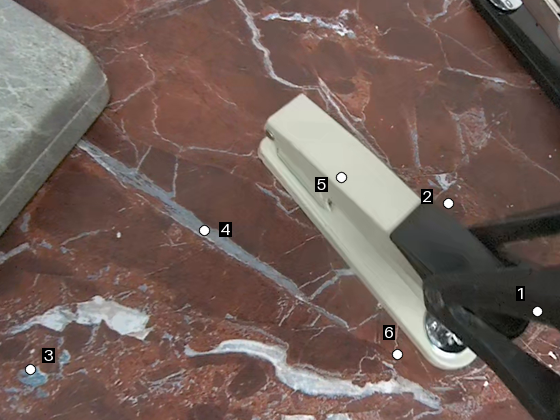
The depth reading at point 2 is 25.5 centimetres.
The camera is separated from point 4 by 24.0 centimetres.
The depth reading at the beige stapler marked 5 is 20.3 centimetres.
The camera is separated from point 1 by 12.7 centimetres.
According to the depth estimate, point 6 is 22.7 centimetres from the camera.
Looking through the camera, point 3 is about 21.7 centimetres away.
